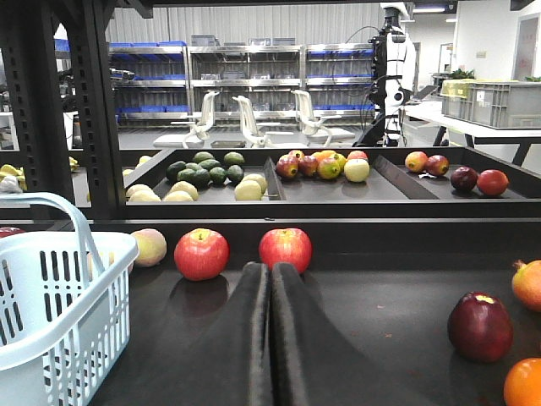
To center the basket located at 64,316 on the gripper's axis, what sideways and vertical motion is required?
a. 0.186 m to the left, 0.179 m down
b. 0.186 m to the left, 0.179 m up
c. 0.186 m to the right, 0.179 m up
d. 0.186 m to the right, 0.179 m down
a.
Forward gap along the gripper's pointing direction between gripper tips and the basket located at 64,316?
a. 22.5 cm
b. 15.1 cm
a.
